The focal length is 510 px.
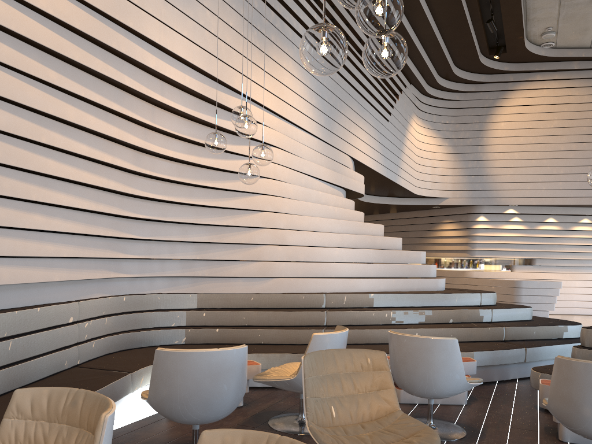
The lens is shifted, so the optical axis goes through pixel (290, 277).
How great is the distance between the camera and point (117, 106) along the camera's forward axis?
147 inches

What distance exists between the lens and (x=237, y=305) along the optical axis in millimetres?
5509

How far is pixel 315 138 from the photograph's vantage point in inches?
260

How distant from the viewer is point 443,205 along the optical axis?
12.6 metres

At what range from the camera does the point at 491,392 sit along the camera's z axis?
16.8 ft

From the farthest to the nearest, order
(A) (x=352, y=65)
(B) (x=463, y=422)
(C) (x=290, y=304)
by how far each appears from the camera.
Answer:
(A) (x=352, y=65) → (C) (x=290, y=304) → (B) (x=463, y=422)

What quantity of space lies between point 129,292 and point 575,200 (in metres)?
10.9

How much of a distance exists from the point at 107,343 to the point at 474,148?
10492 mm

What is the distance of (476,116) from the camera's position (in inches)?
484

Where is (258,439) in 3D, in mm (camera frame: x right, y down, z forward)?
(-95, 484, 1517)

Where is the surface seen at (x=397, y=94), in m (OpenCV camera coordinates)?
(2.18, -3.71, 10.37)

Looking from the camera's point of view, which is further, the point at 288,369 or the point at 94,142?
the point at 288,369

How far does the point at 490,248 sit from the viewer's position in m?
13.0

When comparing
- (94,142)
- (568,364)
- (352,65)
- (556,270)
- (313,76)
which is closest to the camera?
(568,364)

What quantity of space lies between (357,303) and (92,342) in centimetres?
291

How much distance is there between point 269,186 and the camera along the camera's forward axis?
18.2 ft

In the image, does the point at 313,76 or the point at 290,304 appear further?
the point at 313,76

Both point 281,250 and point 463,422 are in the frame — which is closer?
point 463,422

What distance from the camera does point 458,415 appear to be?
431 cm

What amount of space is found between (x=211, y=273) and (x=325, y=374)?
276cm

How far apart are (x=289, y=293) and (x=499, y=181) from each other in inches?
339

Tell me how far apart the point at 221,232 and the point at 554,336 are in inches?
166

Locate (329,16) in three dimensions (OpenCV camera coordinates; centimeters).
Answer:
(55, -364, 712)
